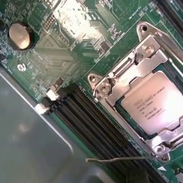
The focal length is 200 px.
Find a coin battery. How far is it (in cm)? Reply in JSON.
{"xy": [19, 35], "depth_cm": 16.1}
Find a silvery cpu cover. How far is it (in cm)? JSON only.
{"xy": [124, 74], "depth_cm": 15.0}
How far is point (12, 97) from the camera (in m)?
0.179
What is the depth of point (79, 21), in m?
0.149
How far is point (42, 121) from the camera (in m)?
0.189
